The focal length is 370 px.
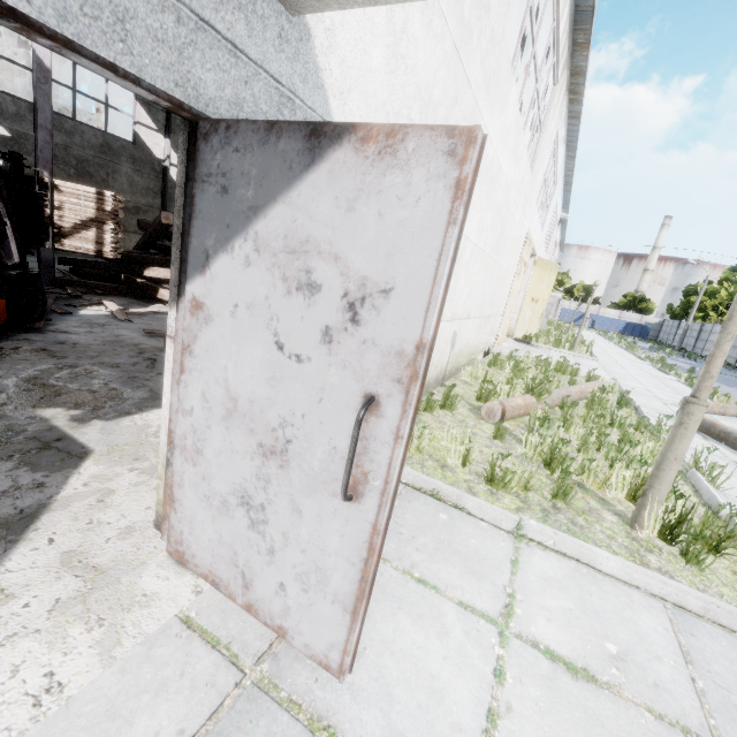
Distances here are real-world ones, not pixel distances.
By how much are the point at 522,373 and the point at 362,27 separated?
25.8ft

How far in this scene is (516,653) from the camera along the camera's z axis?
2010 millimetres

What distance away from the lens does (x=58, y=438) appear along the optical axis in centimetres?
287

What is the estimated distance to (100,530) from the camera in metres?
2.11

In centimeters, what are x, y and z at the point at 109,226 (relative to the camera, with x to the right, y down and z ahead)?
(-394, -217, 562)

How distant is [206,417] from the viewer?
1751mm

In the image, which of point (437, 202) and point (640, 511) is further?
point (640, 511)

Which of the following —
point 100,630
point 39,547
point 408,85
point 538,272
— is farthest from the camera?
point 538,272

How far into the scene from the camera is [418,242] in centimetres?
118

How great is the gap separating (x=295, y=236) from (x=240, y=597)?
173 cm

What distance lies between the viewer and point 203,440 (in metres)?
1.79

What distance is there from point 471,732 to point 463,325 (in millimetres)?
6412

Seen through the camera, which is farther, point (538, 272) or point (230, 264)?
point (538, 272)

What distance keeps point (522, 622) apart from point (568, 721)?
0.50 metres

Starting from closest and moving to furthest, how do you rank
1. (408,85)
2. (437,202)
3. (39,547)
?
1. (437,202)
2. (39,547)
3. (408,85)

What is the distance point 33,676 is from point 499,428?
4625 mm

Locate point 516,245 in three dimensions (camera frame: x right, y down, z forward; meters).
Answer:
(4.25, -3.52, 10.59)

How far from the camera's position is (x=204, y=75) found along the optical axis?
1495 millimetres

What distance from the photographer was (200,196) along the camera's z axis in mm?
1568

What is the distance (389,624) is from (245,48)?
2.91 metres

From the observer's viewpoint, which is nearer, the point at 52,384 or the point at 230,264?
the point at 230,264

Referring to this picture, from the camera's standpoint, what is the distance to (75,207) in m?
5.47

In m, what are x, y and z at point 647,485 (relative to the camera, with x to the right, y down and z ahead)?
(2.58, 1.08, 3.41)
